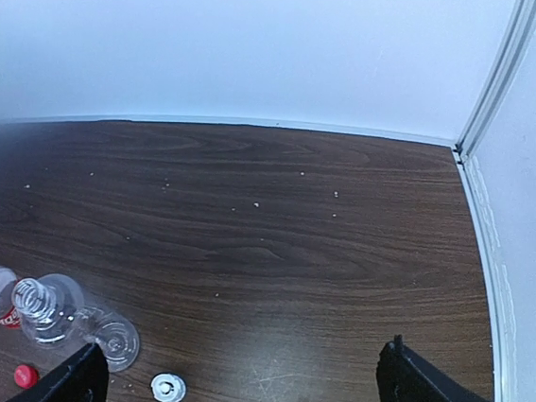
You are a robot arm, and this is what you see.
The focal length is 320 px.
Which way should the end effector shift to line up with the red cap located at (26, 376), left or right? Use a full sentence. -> To center on the red cap located at (26, 376), the arm must translate left.
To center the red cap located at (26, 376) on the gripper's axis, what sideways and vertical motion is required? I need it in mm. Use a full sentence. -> Aligning the claw with the red cap located at (26, 376) in the gripper's own frame takes 261 millimetres left and 233 millimetres down.
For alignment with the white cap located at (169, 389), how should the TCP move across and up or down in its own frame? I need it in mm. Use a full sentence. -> The alignment correction needed for the white cap located at (169, 389) in the gripper's own frame is 71 millimetres left and 203 millimetres down.
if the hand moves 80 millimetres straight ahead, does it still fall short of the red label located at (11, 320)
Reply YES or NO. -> YES.
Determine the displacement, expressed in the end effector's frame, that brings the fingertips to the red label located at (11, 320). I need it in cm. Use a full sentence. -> In the tool frame, the offset from the fingertips to the red label located at (11, 320) is 24.5 centimetres left, 14.2 centimetres down and 12.8 centimetres forward.
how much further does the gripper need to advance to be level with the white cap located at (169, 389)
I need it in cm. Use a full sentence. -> The gripper's remaining advance to be level with the white cap located at (169, 389) is 11.4 centimetres.
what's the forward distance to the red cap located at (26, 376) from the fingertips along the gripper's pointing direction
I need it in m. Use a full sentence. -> Ignoring sideways offset, the red cap located at (26, 376) is ahead of the fingertips along the gripper's axis by 0.114 metres.
